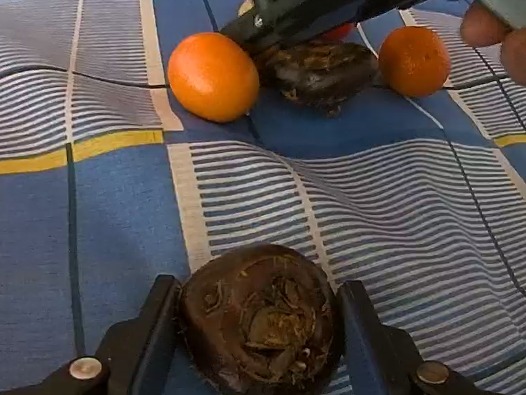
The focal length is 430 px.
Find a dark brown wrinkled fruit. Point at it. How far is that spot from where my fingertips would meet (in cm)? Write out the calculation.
Where the fingertips would meet: pixel (256, 288), depth: about 13.1 cm
Dark brown wrinkled fruit: pixel (258, 318), depth: about 10.0 cm
Ahead = object depth - fingertip depth = 10.0 - 13.1 = -3.1 cm
Right of the fingertips: about 0.1 cm
Down from the fingertips: about -0.1 cm
Distance = sqrt(ahead^2 + right^2 + down^2) = sqrt((-3.1)^2 + 0.1^2 + (-0.1)^2) = 3.1 cm
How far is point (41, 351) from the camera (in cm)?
10.1
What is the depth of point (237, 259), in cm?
10.9
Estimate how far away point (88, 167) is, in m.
0.141
